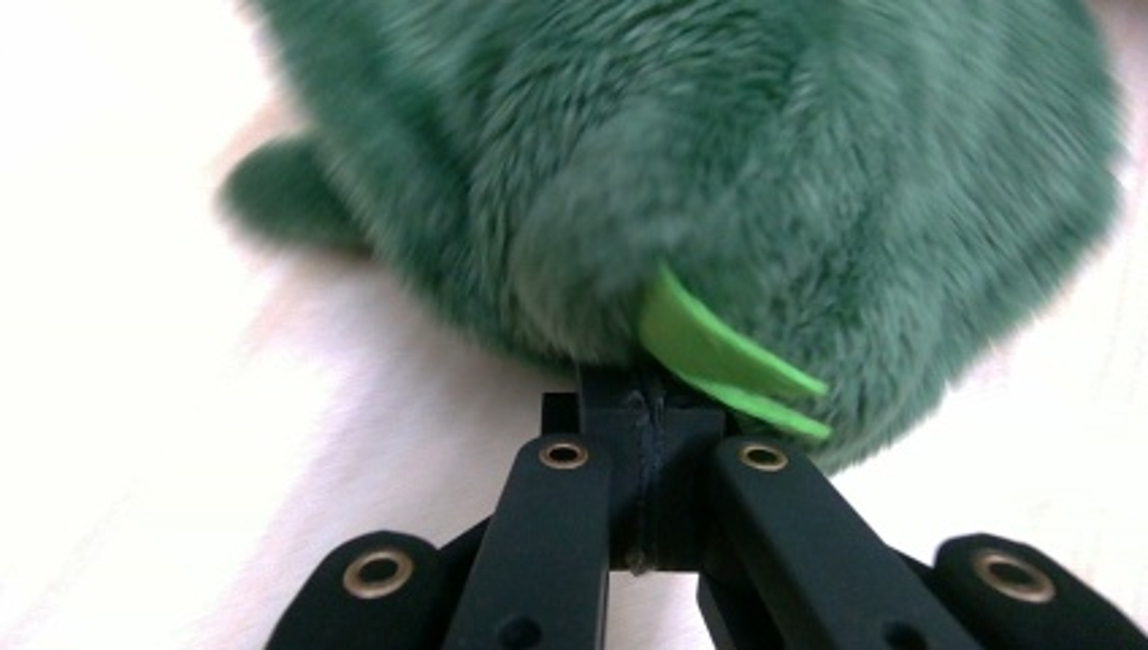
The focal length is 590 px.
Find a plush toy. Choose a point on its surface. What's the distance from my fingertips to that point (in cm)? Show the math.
Where the fingertips would meet: pixel (624, 364), depth ~ 11.4 cm
Plush toy: pixel (705, 163), depth ~ 7.2 cm
Ahead = object depth - fingertip depth = 7.2 - 11.4 = -4.2 cm
Right of the fingertips ~ 0.7 cm
Down from the fingertips ~ -2.7 cm
Straight-line distance = sqrt(ahead**2 + right**2 + down**2) = sqrt((-4.2)**2 + 0.7**2 + (-2.7)**2) = 5.0 cm
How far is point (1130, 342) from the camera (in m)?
0.140
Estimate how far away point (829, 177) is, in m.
0.074
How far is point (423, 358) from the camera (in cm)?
11.8
